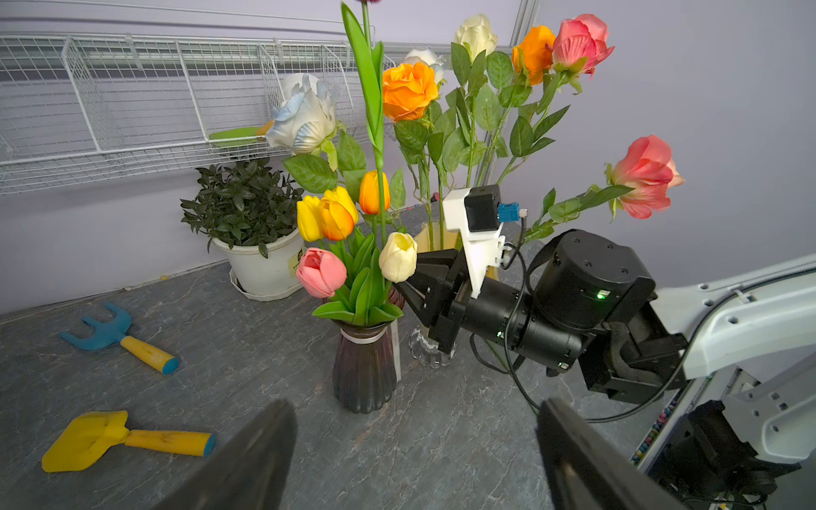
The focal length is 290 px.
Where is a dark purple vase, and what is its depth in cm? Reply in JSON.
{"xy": [364, 374], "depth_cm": 38.9}
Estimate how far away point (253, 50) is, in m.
0.484
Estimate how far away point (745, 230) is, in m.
0.526
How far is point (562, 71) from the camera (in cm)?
37.0
